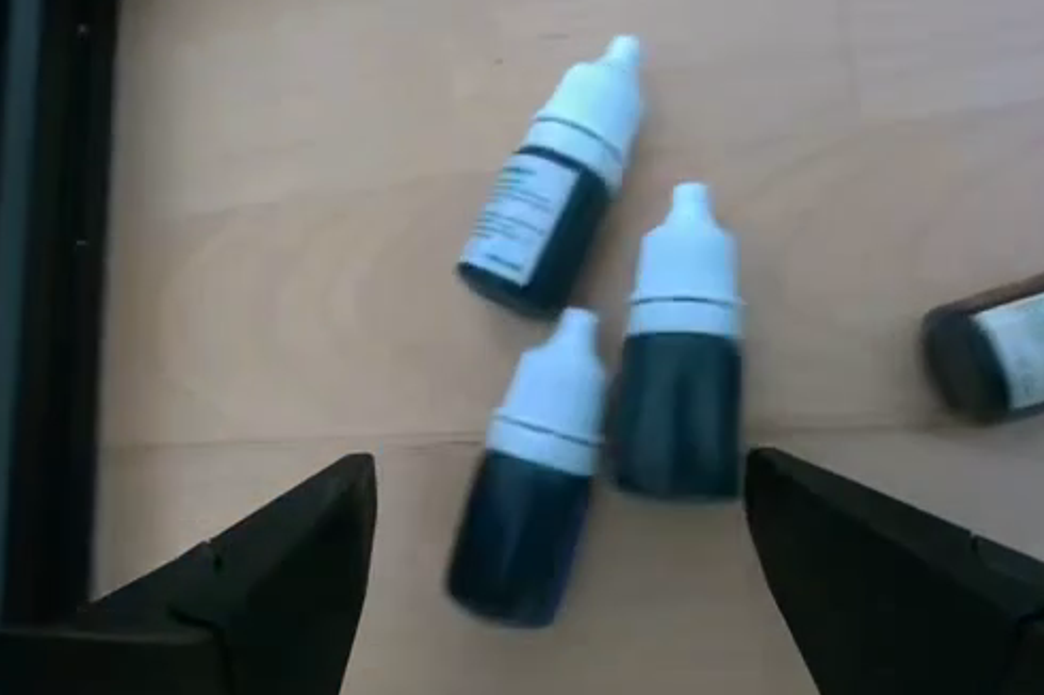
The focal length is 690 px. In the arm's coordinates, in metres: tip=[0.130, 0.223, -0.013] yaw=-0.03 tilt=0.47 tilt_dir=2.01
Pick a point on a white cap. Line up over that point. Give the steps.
White cap: pixel (550, 414)
Where the gripper would land: (555, 475)
Offset right in the image ≈ 0.001 m
Offset up in the image ≈ 0.009 m
Image right, in the arm's axes = (cos(yaw), sin(yaw)) = (cos(-0.03), sin(-0.03)) = (1.000, -0.030)
Image up, in the arm's axes = (-sin(yaw), cos(yaw)) = (0.030, 1.000)
Move = offset right × image right + offset up × image up = 0.001 × (1.000, -0.030) + 0.009 × (0.030, 1.000) = (0.001, 0.009) m
Target = tip + move = (0.130, 0.223) + (0.001, 0.009) = (0.131, 0.232) m
Length of the move = √(0.001² + 0.009²) = 0.009 m
Already lined up (within 0.02 m)? 0.009 < 0.02, so yes
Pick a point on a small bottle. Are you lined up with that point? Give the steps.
Small bottle: pixel (540, 461)
Where the gripper would land: (555, 475)
Offset right in the image ≈ -0.001 m
Offset up in the image ≈ 0.002 m
Image right, in the arm's axes = (cos(yaw), sin(yaw)) = (cos(-0.03), sin(-0.03)) = (1.000, -0.030)
Image up, in the arm's axes = (-sin(yaw), cos(yaw)) = (0.030, 1.000)
Move = offset right × image right + offset up × image up = -0.001 × (1.000, -0.030) + 0.002 × (0.030, 1.000) = (-0.001, 0.002) m
Target = tip + move = (0.130, 0.223) + (-0.001, 0.002) = (0.129, 0.225) m
Length of the move = √((-0.001)² + 0.002²) = 0.002 m
Lined up (within 0.02 m)? 0.002 < 0.02, so yes
